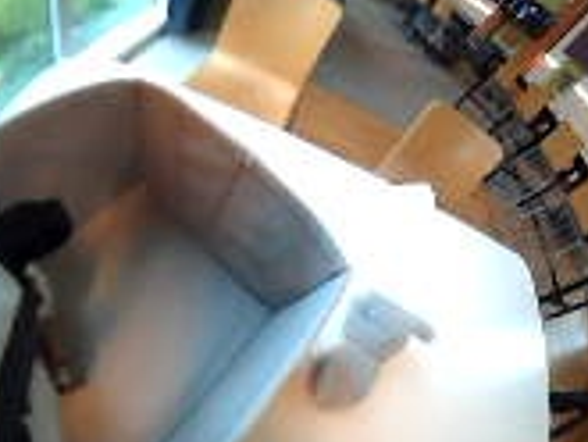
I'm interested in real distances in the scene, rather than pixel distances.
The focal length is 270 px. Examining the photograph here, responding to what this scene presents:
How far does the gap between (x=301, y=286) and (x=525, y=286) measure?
67.5 cm

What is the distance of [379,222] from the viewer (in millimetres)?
470

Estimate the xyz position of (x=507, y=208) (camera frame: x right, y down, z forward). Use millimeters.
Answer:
(2132, -153, 2235)

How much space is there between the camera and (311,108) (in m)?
1.79

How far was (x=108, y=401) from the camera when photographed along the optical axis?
0.610 feet

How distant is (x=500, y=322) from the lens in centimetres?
45.5

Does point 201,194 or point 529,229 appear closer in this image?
point 201,194

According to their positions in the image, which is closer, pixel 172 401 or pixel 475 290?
pixel 172 401

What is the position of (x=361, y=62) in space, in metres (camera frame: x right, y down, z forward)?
(0.666, -1.591, 2.420)

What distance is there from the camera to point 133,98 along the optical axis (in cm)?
21.8

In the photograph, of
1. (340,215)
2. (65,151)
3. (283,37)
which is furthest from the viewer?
(283,37)

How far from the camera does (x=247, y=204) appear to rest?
0.780 feet

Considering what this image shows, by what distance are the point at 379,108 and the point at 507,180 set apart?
1.74 meters

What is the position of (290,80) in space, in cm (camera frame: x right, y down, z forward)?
(-1.6, -58.4, 104.5)

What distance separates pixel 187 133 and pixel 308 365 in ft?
0.95

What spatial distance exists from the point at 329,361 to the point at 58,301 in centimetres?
30.0

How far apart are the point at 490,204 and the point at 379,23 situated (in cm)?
271.2

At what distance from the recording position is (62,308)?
0.21 m

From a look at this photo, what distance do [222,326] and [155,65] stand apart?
1.43m

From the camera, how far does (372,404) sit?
0.30m

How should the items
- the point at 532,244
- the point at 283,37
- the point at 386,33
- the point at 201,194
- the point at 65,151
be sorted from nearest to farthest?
the point at 65,151 → the point at 201,194 → the point at 283,37 → the point at 532,244 → the point at 386,33

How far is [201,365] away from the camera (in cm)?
23.9
